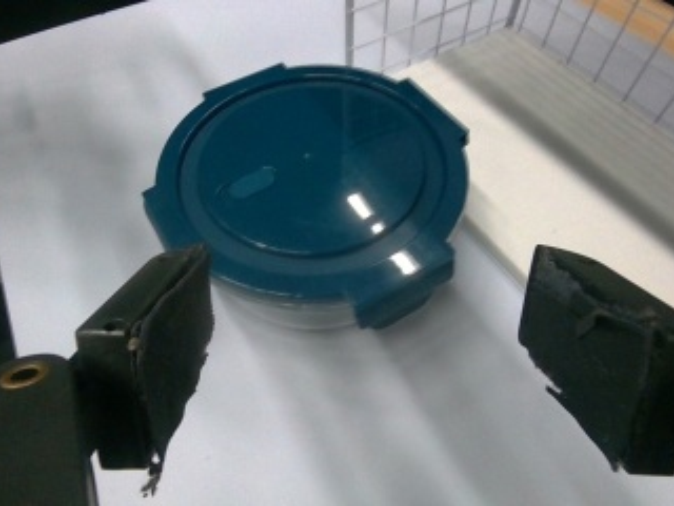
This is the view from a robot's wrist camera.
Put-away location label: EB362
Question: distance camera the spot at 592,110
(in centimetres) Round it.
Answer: Approx. 31 cm.

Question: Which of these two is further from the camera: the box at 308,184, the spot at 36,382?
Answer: The box at 308,184.

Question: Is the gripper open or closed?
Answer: The gripper is open.

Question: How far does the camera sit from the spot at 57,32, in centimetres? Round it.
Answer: Approx. 40 cm.

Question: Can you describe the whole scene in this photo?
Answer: A round, clear container with a dark teal clip-on lid sits on a white surface, with light reflecting off the lid. Two dark, worn gripper fingers reach in from the left and right edges. Behind the container at the upper right is a white wire basket or rack with a pale, flat base.

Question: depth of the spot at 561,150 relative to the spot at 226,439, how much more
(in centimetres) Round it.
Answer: Approx. 8 cm.

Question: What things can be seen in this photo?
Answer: A round lidded container, a white wire basket or rack, a white surface and two dark gripper fingers are in view.

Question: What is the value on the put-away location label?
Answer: The put-away location label is EB362.

